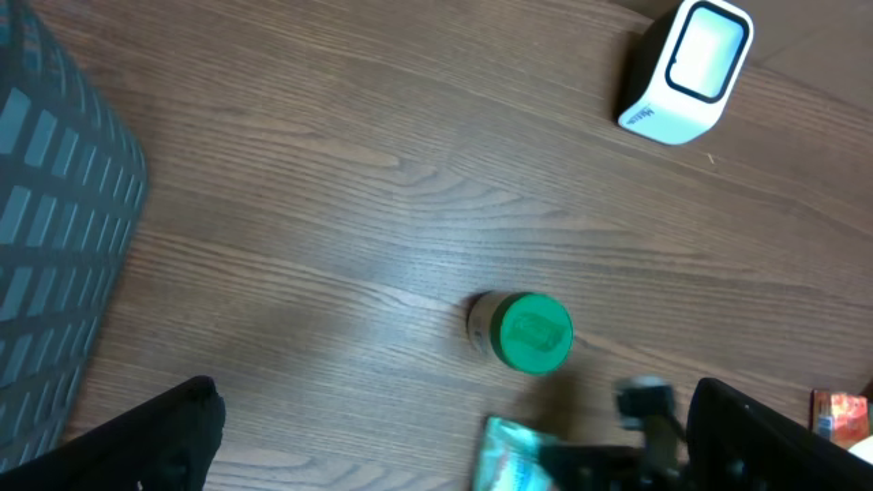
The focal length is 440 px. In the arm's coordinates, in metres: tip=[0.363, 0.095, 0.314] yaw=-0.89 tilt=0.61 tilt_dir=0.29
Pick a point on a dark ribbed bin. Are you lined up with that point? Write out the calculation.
Dark ribbed bin: at (74, 186)
Where the gripper would land if lowered vertically: (347, 317)
Error right in the image ≈ -0.164 m
Error up in the image ≈ 0.082 m
Image right, in the arm's axes = (cos(yaw), sin(yaw)) = (cos(-0.89), sin(-0.89)) = (0.629, -0.777)
Image up, in the arm's axes = (-sin(yaw), cos(yaw)) = (0.777, 0.629)
Move = error right * image right + error up * image up = -0.164 * (0.629, -0.777) + 0.082 * (0.777, 0.629) = (-0.039, 0.179) m
Goal = tip + move = (0.363, 0.095) + (-0.039, 0.179) = (0.324, 0.274) m
Length of the move = sqrt((-0.039)^2 + 0.179^2) = 0.183 m
Lined up (within 0.02 m)? 0.183 >= 0.02, so no
